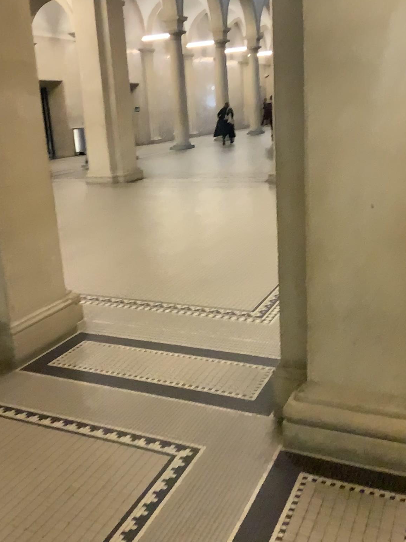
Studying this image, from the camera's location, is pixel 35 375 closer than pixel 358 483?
No

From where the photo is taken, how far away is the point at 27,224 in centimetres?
358

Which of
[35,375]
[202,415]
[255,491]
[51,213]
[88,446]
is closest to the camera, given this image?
[255,491]

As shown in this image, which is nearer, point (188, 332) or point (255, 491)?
point (255, 491)

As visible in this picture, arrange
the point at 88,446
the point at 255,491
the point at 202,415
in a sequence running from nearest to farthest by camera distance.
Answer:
the point at 255,491 → the point at 88,446 → the point at 202,415

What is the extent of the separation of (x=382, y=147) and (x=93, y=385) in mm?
2072

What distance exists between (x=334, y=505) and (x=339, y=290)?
32.8 inches

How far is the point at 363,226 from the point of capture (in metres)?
2.23

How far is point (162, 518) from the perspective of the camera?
2.19m

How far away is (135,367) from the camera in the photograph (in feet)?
11.4

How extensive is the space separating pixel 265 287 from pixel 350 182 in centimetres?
260

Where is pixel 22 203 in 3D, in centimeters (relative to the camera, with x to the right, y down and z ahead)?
(-113, -43, 351)

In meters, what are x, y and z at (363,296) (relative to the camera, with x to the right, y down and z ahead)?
(0.66, 0.10, 2.31)

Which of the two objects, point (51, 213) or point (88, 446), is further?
point (51, 213)

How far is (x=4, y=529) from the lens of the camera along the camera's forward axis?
2.18m

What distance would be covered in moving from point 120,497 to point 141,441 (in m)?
0.39

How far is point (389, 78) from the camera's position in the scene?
2.03 m

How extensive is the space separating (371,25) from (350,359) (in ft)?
4.37

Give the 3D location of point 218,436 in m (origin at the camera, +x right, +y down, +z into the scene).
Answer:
(0.07, 0.78, 2.71)

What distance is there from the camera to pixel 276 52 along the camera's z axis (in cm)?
239

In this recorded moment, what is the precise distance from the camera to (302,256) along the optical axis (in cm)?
248

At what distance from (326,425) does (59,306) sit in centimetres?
216

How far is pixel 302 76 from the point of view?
2.27m
